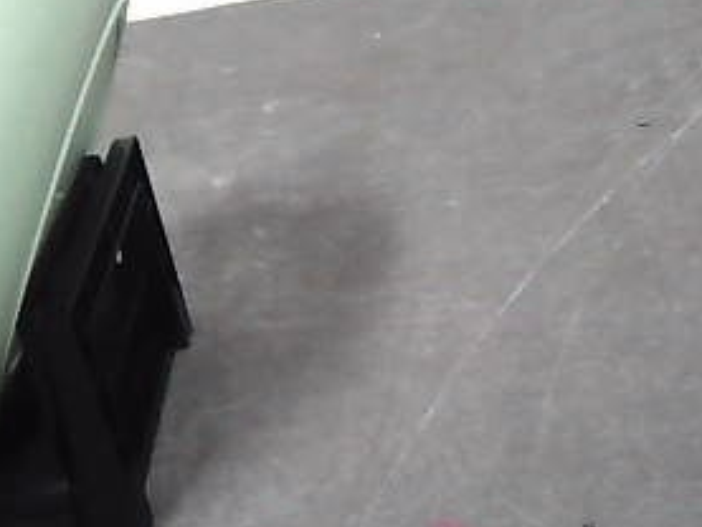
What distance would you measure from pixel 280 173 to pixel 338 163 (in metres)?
0.03

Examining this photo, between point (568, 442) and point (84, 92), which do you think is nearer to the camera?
point (84, 92)

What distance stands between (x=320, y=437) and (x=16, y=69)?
151 mm

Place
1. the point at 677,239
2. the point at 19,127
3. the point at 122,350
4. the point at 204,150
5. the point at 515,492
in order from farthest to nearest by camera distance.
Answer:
the point at 204,150 > the point at 677,239 > the point at 122,350 > the point at 515,492 > the point at 19,127

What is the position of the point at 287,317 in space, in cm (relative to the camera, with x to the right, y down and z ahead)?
(-2.3, 2.0, 41.0)

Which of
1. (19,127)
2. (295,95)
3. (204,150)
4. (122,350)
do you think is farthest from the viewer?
(295,95)

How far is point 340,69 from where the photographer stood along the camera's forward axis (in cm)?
61.5

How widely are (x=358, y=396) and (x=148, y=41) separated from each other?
1.352ft

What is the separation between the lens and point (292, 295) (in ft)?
1.39

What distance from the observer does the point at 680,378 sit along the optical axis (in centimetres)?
34.3

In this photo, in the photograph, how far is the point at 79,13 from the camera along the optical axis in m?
0.26

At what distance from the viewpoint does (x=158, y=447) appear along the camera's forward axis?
0.35 metres

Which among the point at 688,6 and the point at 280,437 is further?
the point at 688,6

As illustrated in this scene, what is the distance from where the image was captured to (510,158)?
49.1cm

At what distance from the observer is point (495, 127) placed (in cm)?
51.9

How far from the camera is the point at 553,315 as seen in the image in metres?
0.38

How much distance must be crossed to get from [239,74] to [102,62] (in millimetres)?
342

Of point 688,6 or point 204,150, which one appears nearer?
point 204,150

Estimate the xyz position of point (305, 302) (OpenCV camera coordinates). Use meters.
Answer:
(-0.017, 0.014, 0.417)

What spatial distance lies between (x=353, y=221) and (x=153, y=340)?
0.12 m

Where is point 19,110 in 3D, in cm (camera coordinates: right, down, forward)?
(-7.1, -3.3, 24.6)

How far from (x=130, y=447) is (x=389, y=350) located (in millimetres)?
99

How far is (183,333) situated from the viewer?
0.40m
